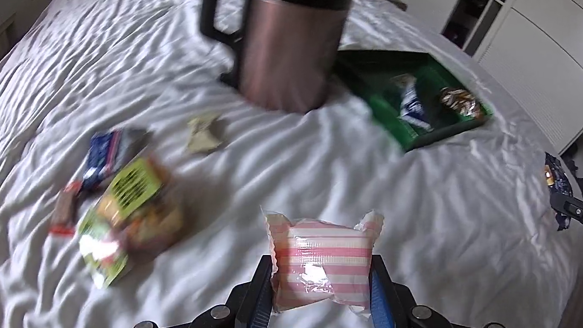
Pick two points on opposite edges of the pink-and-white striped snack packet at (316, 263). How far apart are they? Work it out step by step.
True size ≈ 4.0 cm
Edge pixels: (273, 264), (370, 262)
Size in pixels = sqrt((370 - 273)^2 + (264 - 262)^2) = 97 px
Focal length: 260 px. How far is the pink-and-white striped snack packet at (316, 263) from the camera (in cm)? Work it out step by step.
Distance = focal length * true size / size in pixels = 260 * 4.0 / 97 = 10.7 cm
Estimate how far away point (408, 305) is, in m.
0.078
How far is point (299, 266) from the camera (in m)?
0.104
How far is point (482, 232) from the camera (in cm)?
28.7
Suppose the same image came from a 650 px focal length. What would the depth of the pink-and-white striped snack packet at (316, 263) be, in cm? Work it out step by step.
Distance = focal length * true size / size in pixels = 650 * 4.0 / 97 = 26.8 cm
